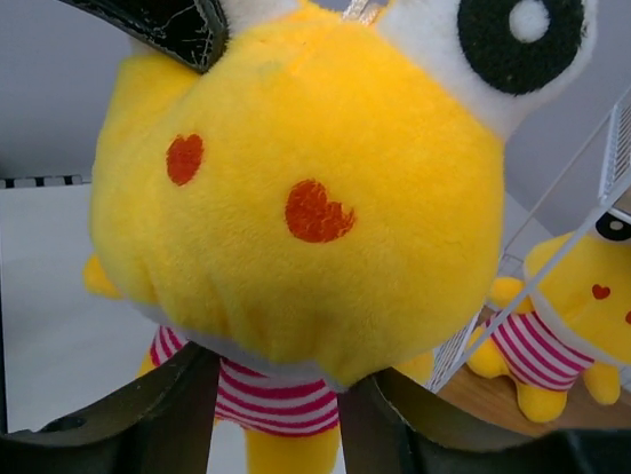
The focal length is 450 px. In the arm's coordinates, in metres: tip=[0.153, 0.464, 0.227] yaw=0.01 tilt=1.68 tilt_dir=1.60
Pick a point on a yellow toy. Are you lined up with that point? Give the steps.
Yellow toy: at (296, 211)
Spot straight below the gripper: (276, 339)
Gap right in the image: about -0.011 m, after correcting for the viewing angle (in raw pixels, the point is right of the landing spot)
Gap up in the image: about -0.022 m, after correcting for the viewing angle (in raw pixels, the point is above the landing spot)
Image right, in the arm's axes = (cos(yaw), sin(yaw)) = (cos(0.01), sin(0.01)) = (1.000, 0.010)
Image up, in the arm's axes = (-sin(yaw), cos(yaw)) = (-0.010, 1.000)
Move = gap right * image right + gap up * image up = -0.011 * (1.000, 0.010) + (-0.022) * (-0.010, 1.000) = (-0.011, -0.022) m
Target = tip + move = (0.153, 0.464) + (-0.011, -0.022) = (0.142, 0.442) m
Distance to move = sqrt((-0.011)^2 + (-0.022)^2) = 0.025 m
Lined up (within 0.02 m)? 0.025 >= 0.02, so no
